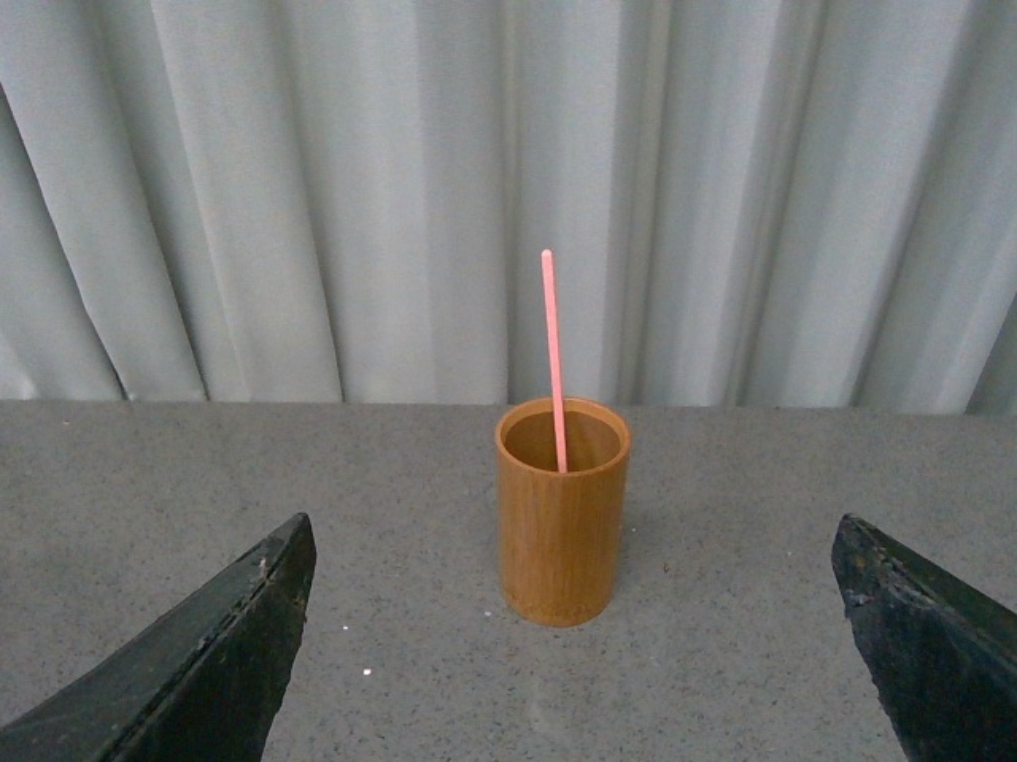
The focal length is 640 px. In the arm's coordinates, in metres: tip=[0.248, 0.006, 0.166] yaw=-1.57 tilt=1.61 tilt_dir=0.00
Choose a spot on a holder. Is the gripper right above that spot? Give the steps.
Holder: at (561, 515)
Going straight down, the gripper lands: below the picture
Error right in the picture ≈ 0.017 m
Error up in the picture ≈ 0.209 m
Picture right, in the arm's axes = (cos(yaw), sin(yaw)) = (cos(-1.57), sin(-1.57)) = (0.001, -1.000)
Picture up, in the arm's axes = (-sin(yaw), cos(yaw)) = (1.000, 0.001)
Move = error right × picture right + error up × picture up = 0.017 × (0.001, -1.000) + 0.209 × (1.000, 0.001) = (0.209, -0.017) m
Target = tip + move = (0.248, 0.006) + (0.209, -0.017) = (0.457, -0.011) m
Length of the move = √(0.209² + (-0.017)²) = 0.210 m
Lined up (within 0.02 m)? 0.210 ≥ 0.02, so no
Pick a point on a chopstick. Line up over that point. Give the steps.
Chopstick: at (553, 357)
Going straight down, the gripper lands: below the picture
Error right in the picture ≈ 0.017 m
Error up in the picture ≈ 0.294 m
Picture right, in the arm's axes = (cos(yaw), sin(yaw)) = (cos(-1.57), sin(-1.57)) = (0.001, -1.000)
Picture up, in the arm's axes = (-sin(yaw), cos(yaw)) = (1.000, 0.001)
Move = error right × picture right + error up × picture up = 0.017 × (0.001, -1.000) + 0.294 × (1.000, 0.001) = (0.294, -0.017) m
Target = tip + move = (0.248, 0.006) + (0.294, -0.017) = (0.542, -0.011) m
Length of the move = √(0.294² + (-0.017)²) = 0.294 m
Lined up already (within 0.02 m)? 0.294 ≥ 0.02, so no
